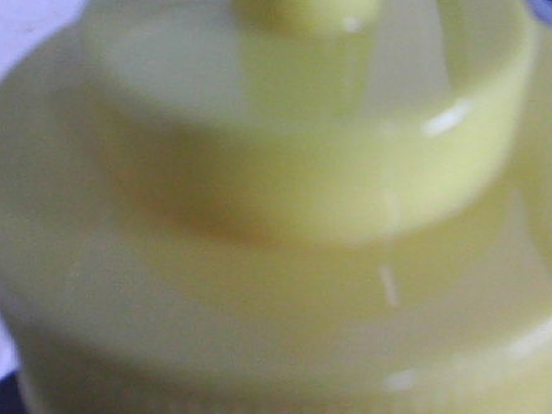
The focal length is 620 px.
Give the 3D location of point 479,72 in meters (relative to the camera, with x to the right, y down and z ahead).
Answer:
(0.040, -0.027, 0.119)

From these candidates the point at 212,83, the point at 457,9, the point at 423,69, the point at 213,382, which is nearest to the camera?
the point at 213,382

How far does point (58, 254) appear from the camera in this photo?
0.223 feet

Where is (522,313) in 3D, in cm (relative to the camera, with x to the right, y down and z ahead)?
(2.7, 1.2, 6.8)

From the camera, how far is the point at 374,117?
78mm

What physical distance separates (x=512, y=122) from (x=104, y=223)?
78 millimetres

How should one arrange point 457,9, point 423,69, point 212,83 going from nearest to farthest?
point 212,83 → point 423,69 → point 457,9

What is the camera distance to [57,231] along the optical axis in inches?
2.83

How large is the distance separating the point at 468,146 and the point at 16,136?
6.8 cm

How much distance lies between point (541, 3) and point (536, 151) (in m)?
0.78

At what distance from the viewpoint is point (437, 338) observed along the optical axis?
61 mm

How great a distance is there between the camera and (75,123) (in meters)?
0.10

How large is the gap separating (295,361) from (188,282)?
0.01 meters

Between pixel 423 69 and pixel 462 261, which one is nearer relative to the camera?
pixel 462 261

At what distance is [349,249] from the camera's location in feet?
0.23

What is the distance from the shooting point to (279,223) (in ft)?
0.23

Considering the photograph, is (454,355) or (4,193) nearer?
(454,355)

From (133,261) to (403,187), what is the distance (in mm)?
33

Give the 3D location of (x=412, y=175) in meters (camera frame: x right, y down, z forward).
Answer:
(0.017, -0.004, 0.077)

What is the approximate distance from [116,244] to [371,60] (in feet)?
0.16

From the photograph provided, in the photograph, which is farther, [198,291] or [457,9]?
[457,9]

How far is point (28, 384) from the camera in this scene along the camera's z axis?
0.226ft

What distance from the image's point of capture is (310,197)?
0.07 meters
